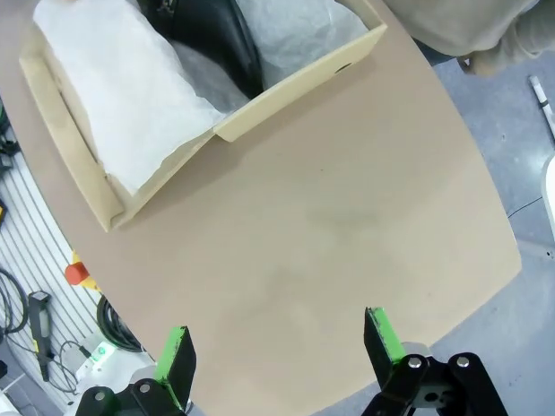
Question: Now determine: the box at (81, 169) or the point at (13, 218), which is farther from the camera?
Answer: The point at (13, 218)

Question: Quick one: depth of the shoe at (213, 34)?
Answer: 32.5 centimeters

Question: Camera-to-point at (223, 133) range?
Answer: 32.8 centimeters

Question: Does the point at (200, 75) appear deeper in the image than the point at (411, 132)?
Answer: Nope

Question: please estimate depth for the point at (104, 166)
Answer: 39.2 centimeters

Question: Is the point at (30, 32) in excess of 20 centimeters from the lens?
Answer: Yep

Question: Depth reading at the point at (155, 331)?
Answer: 45.2 centimeters

